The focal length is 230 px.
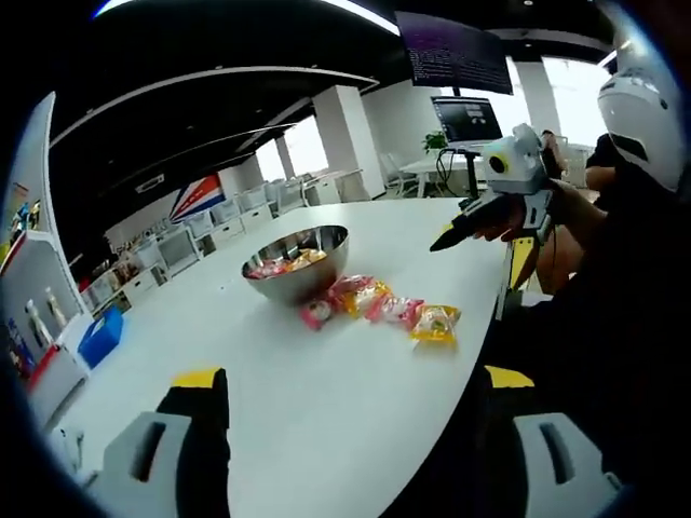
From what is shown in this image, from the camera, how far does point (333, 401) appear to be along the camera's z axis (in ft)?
0.666

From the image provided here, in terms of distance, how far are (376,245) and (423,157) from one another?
15.080 feet

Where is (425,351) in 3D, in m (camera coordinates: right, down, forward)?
(0.081, 0.099, 0.233)

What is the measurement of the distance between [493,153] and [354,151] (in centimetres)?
424.3

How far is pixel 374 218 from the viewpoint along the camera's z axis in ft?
2.409

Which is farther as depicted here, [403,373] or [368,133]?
[368,133]

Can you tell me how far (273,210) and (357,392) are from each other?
109.05 inches

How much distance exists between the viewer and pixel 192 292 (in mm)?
589

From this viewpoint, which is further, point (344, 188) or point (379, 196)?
point (379, 196)

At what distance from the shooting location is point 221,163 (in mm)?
5638

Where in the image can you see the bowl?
[294,262]

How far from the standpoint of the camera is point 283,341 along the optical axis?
1.015 feet

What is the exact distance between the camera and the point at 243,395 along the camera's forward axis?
0.226 m

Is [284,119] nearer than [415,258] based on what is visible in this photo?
No

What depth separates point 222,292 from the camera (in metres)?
0.523

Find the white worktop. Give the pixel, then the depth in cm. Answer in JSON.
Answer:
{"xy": [324, 411], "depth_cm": 19.4}

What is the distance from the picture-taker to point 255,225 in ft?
8.016

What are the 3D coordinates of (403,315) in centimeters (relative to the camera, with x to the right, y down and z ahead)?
(6.2, 6.6, 27.6)

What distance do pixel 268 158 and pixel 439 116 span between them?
20.097 feet
